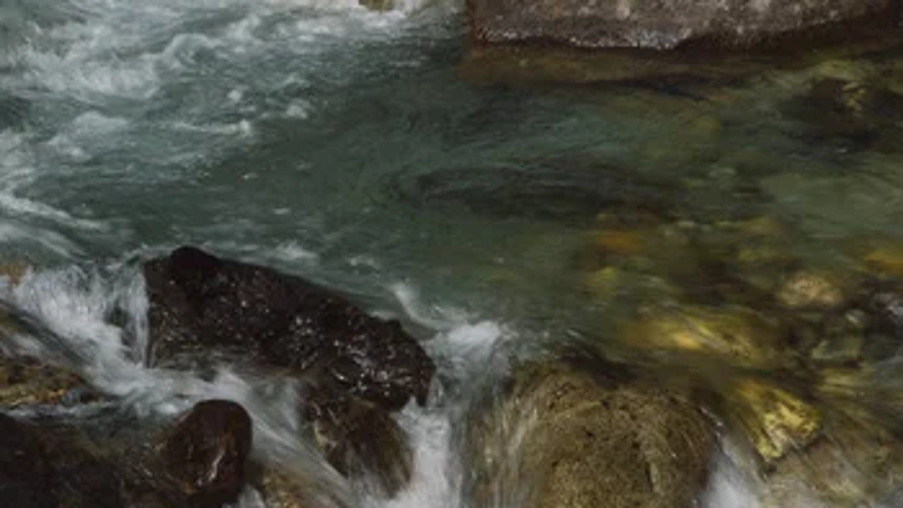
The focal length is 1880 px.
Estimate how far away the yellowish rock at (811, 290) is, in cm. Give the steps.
Edges: (776, 293), (845, 294)
Physical span: about 26.7 cm
Apparent span = sqrt((845 - 776)^2 + (294 - 293)^2) = 69 px
Distance from the camera = focal length * physical span / apparent span = 1880 * 26.7 / 69 = 727.5 cm
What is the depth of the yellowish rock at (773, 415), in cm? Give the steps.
Edges: (739, 377), (783, 459)
Physical span: about 32.3 cm
Apparent span = sqrt((783 - 739)^2 + (459 - 377)^2) = 93 px
Distance from the camera = focal length * physical span / apparent span = 1880 * 32.3 / 93 = 652.9 cm
